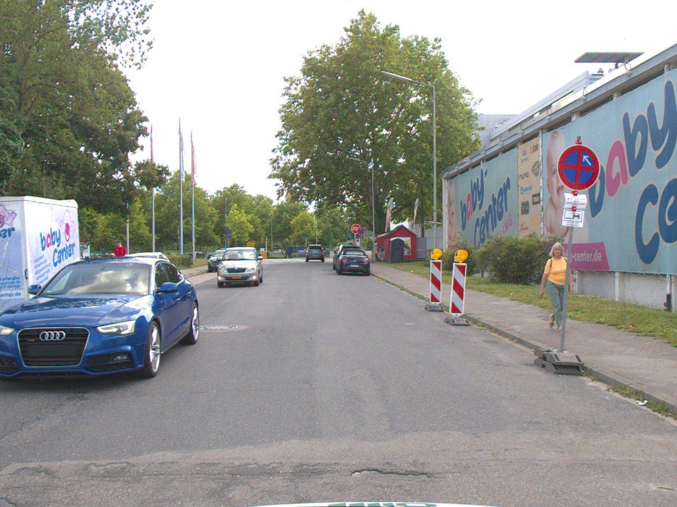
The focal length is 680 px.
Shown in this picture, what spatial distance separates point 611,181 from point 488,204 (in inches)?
679

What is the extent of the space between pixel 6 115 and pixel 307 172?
114ft

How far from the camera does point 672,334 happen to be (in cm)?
1113

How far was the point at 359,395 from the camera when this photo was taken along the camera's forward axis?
717 centimetres

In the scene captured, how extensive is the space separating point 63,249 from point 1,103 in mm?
20968

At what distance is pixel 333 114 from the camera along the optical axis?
67.8 m

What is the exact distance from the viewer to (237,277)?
88.9ft

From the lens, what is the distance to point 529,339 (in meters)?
11.4

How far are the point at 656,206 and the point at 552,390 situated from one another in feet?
53.3

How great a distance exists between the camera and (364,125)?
62.1 metres

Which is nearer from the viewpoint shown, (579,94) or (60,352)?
(60,352)

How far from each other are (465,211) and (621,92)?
79.0ft

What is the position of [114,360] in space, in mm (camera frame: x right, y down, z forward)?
(-2586, 1183, 7938)

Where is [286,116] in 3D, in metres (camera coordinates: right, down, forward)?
(-4.96, -12.42, 64.76)

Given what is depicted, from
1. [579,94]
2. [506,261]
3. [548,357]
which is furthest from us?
[579,94]

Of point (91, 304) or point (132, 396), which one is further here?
point (91, 304)

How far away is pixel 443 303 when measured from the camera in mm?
17656

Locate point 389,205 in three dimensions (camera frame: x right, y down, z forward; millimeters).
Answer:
(4725, -4181, 62980)

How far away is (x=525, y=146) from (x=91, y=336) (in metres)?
30.1

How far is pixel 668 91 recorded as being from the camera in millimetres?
20784

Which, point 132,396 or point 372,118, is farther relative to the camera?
point 372,118

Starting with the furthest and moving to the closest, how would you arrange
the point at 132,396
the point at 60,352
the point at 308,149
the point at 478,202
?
1. the point at 308,149
2. the point at 478,202
3. the point at 60,352
4. the point at 132,396

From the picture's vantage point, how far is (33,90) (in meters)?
35.4
